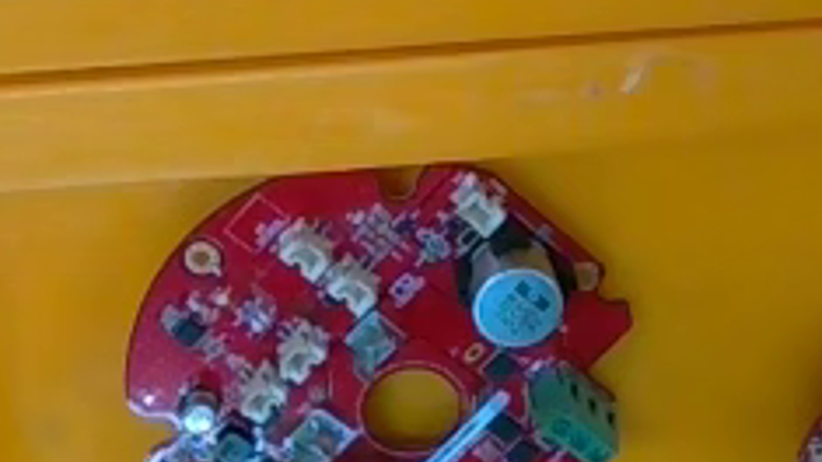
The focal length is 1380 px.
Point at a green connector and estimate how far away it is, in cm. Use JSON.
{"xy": [571, 411], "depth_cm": 26.1}
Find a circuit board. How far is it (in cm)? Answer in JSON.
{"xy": [260, 355], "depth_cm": 25.7}
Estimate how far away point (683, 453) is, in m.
0.28
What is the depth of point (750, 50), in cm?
18.8
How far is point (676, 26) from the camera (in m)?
0.19
